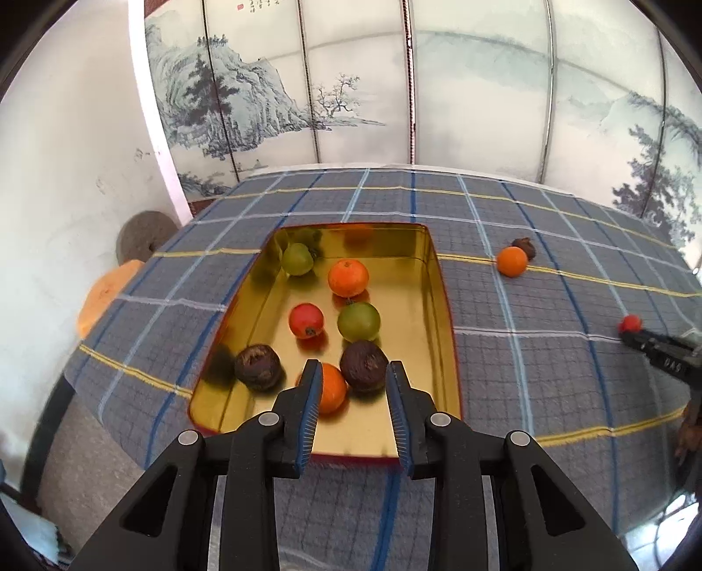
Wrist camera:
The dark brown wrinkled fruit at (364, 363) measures 3 cm across.
